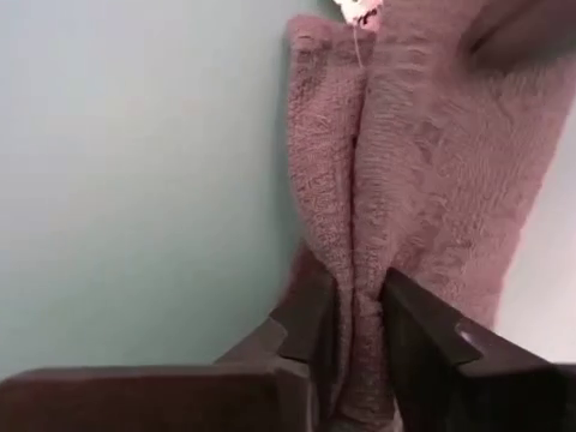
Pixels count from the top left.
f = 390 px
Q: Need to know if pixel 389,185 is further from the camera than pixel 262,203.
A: No.
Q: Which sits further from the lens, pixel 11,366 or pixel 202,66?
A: pixel 202,66
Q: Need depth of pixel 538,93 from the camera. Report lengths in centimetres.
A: 11.1
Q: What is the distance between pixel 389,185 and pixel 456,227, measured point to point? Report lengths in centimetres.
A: 2.6
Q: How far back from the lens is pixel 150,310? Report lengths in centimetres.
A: 11.3
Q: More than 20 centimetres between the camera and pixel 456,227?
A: No.
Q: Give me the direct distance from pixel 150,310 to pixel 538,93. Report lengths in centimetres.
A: 13.1
